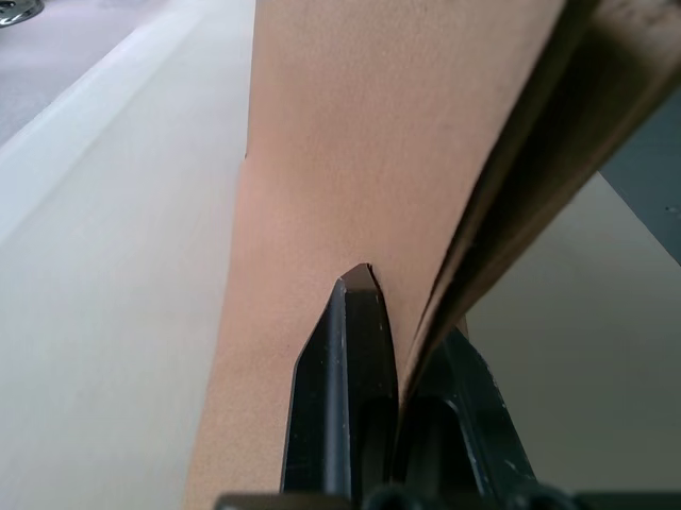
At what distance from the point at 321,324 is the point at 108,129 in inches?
11.17

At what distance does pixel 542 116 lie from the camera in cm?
6.2

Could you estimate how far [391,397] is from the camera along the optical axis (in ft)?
0.20

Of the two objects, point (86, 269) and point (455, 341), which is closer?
point (455, 341)

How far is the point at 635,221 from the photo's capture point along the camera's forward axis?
0.694 feet

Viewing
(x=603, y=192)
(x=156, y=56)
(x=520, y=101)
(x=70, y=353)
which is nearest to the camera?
(x=520, y=101)

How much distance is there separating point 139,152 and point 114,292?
117 mm

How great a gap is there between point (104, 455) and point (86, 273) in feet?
0.30

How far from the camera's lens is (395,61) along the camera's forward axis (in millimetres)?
80

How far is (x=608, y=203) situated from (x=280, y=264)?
0.18m

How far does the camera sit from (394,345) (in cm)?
6.9

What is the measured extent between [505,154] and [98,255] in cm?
20.0

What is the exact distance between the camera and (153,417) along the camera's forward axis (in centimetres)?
14.5

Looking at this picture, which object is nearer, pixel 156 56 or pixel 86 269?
pixel 86 269

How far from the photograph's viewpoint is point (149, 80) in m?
0.33

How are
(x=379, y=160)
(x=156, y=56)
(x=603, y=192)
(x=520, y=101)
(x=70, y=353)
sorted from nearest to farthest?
(x=520, y=101), (x=379, y=160), (x=70, y=353), (x=603, y=192), (x=156, y=56)

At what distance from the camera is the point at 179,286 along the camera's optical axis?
188mm

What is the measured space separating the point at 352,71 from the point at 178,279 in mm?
132

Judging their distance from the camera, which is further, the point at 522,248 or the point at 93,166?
the point at 93,166

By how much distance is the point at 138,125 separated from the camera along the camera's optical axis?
0.943 ft

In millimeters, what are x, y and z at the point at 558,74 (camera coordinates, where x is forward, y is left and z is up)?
(58, -30, 26)

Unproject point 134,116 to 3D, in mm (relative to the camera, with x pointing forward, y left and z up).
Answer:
(296, 147, 102)

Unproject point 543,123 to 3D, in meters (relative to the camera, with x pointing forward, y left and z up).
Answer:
(0.062, -0.030, 0.020)
